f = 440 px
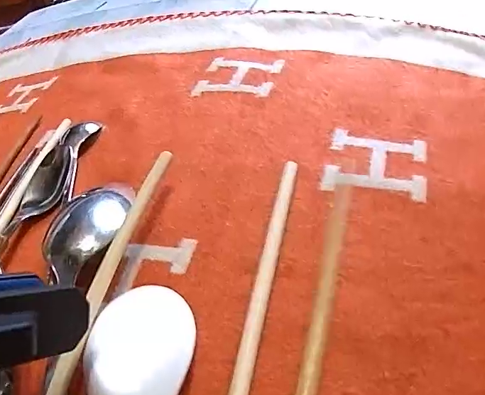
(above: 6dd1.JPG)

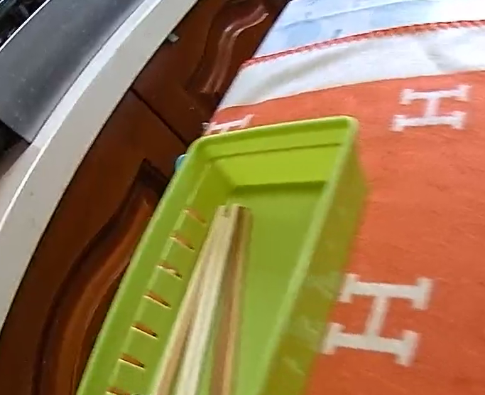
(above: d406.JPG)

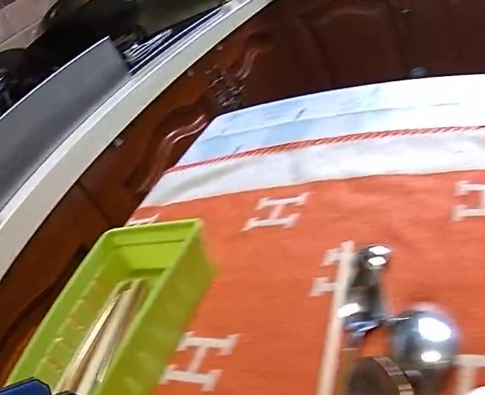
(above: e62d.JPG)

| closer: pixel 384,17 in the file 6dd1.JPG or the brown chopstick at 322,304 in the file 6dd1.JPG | brown chopstick at 322,304 in the file 6dd1.JPG |
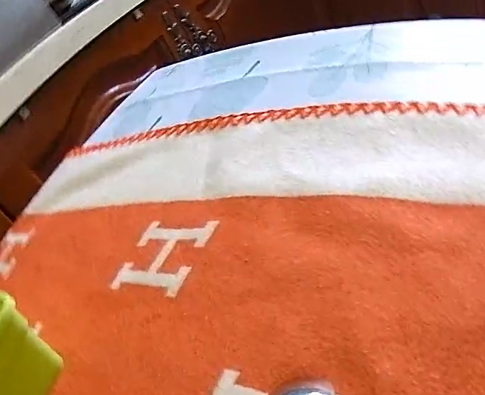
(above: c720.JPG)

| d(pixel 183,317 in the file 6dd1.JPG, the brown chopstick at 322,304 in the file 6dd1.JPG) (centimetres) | 4.7 |
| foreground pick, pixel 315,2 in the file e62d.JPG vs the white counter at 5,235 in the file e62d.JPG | white counter at 5,235 in the file e62d.JPG |
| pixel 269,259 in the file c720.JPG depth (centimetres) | 17.9 |
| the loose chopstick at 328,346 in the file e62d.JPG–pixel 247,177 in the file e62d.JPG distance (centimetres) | 24.0 |
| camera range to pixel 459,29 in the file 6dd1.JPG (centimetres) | 30.8 |
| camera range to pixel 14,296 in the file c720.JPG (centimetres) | 25.7 |
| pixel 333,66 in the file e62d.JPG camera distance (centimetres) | 118.0 |
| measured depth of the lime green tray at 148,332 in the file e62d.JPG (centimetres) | 27.3 |
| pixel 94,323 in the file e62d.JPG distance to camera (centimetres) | 35.7 |
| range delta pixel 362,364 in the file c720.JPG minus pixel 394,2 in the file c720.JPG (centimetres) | -74.9 |
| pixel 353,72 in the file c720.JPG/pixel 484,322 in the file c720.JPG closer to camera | pixel 484,322 in the file c720.JPG |
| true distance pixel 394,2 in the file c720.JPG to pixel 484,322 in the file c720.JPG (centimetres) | 93.9 |
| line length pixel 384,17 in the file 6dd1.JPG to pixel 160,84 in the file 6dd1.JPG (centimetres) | 18.5 |
